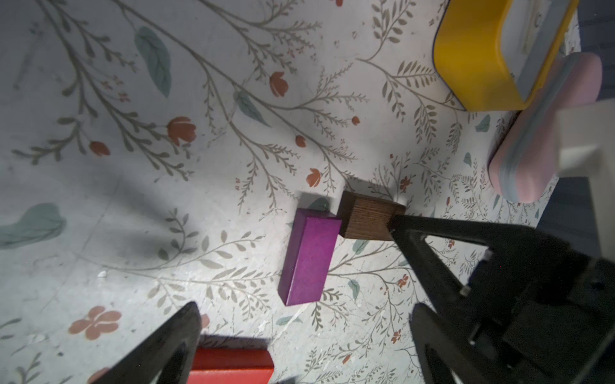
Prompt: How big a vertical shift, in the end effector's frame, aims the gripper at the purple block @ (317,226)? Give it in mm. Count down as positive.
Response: -10

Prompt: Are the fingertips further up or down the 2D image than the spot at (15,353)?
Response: up

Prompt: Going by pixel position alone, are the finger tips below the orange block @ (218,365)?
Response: no

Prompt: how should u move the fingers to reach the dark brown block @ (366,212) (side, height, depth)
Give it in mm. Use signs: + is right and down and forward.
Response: (+42, -6, +69)

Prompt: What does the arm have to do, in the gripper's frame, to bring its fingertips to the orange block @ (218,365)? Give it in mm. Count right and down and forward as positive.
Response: (-52, +54, +7)

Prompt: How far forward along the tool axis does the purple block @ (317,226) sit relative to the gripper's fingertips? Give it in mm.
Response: 48

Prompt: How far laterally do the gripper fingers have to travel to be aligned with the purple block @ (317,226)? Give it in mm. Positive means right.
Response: +6

